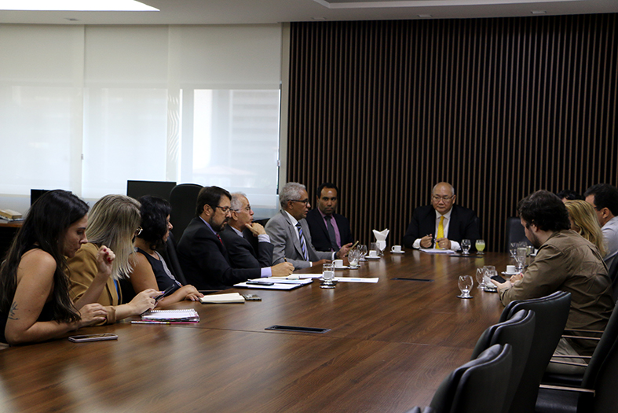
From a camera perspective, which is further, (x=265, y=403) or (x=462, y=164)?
(x=462, y=164)

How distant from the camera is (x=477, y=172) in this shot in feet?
25.8

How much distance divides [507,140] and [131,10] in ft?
16.1

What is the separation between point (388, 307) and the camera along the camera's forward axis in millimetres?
3418

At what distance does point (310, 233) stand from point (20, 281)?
4551 mm

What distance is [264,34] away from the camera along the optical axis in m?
8.27

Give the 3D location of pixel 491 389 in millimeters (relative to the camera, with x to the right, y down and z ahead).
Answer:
(356, 356, 1225)

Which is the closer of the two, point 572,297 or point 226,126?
point 572,297

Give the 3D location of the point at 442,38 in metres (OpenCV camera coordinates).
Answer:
(1.67, -2.10, 7.83)

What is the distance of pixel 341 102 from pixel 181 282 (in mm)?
4436

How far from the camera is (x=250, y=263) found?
15.9ft

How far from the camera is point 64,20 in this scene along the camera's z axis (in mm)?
8359

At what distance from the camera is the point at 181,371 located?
6.82 feet

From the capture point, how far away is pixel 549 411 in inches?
107

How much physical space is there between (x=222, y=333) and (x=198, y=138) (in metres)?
6.15

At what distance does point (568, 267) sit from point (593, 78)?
16.4 ft

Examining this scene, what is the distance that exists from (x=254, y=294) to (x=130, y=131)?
222 inches

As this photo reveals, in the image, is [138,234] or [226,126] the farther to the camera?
[226,126]

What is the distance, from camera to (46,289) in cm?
253

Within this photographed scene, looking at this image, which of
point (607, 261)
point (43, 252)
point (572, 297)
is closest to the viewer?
point (43, 252)

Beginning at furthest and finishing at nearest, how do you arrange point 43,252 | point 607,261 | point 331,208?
point 331,208 → point 607,261 → point 43,252

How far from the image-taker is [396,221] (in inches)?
321

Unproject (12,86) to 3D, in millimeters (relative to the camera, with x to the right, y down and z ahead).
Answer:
(-4221, -1702, 8930)
